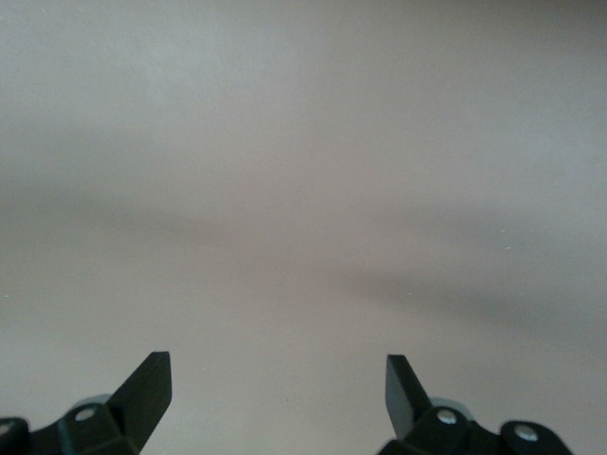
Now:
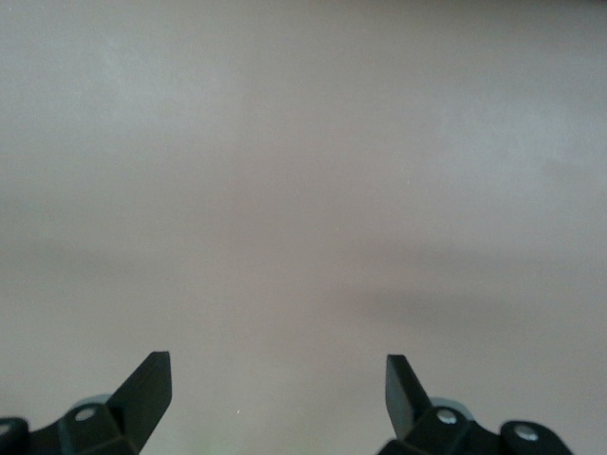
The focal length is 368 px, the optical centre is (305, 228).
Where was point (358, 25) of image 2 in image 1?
[471, 44]
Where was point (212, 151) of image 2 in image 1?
[267, 191]
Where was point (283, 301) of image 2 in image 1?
[334, 369]
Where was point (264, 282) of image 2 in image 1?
[314, 346]
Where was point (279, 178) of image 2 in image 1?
[345, 231]
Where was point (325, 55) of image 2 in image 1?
[422, 82]
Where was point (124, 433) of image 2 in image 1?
on the gripper
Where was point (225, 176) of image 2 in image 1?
[279, 223]
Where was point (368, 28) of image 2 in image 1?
[484, 49]
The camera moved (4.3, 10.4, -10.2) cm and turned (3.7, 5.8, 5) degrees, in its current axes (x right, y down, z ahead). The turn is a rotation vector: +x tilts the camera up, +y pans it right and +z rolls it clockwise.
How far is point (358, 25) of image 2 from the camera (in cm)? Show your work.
Match in image 1: (471, 44)
Lens distortion: small
Corrected for the turn = (471, 44) rotated by (-3.7, -5.8, -5) degrees = (410, 68)
Parallax in x = 410 - 358 = 52 px
Pixels from centre = 410 - 305 = 105 px
Depth = (focal length * move right - pixels from centre * move ahead) / parallax = (368 * 4.3 - 105 * (-10.2)) / 52 = (1582.4 - (-1071)) / 52 = 2653.4 / 52 = 51.0 cm
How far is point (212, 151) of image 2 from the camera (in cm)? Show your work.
Match in image 1: (267, 191)
Lens distortion: small
Corrected for the turn = (267, 191) rotated by (-3.7, -5.8, -5) degrees = (227, 220)
Parallax in y = 220 - 151 = 69 px
Pixels from centre = 220 - 228 = -8 px
Depth = (focal length * move down - pixels from centre * move ahead) / parallax = (368 * 10.4 - (-8) * (-10.2)) / 69 = (3827.2 - 81.6) / 69 = 3745.6 / 69 = 54.3 cm
